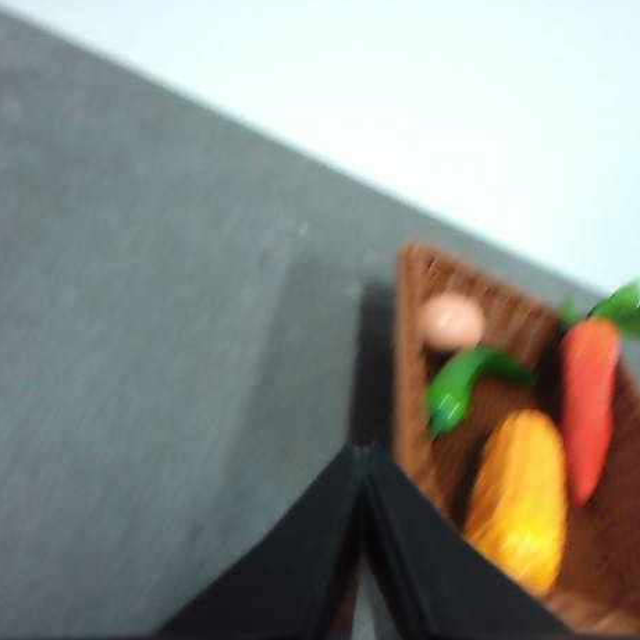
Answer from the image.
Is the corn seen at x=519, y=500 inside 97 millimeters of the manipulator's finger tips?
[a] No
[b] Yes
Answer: a
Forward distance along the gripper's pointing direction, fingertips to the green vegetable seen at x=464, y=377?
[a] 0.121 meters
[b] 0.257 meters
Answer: b
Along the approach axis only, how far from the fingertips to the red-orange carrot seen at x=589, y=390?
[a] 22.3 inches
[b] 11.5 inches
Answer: b
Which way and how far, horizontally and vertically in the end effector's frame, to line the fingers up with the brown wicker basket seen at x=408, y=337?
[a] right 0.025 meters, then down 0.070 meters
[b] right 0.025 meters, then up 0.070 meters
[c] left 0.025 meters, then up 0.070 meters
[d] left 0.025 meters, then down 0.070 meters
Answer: a
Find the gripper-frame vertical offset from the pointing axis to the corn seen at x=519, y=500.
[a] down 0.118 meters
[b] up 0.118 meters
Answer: a
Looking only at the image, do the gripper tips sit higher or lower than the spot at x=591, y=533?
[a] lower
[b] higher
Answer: b
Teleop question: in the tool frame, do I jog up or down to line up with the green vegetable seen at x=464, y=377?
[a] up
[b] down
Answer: b
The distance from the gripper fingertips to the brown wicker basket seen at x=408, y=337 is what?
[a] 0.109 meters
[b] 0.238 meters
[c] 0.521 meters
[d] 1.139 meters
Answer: b
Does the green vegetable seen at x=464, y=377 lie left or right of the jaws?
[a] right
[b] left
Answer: a
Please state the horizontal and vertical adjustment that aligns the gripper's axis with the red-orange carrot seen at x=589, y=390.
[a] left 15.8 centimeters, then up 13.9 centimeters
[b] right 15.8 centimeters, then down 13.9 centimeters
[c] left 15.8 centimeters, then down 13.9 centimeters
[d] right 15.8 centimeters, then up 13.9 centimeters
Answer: b
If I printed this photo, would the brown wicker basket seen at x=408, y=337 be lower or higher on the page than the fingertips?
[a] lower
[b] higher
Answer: b
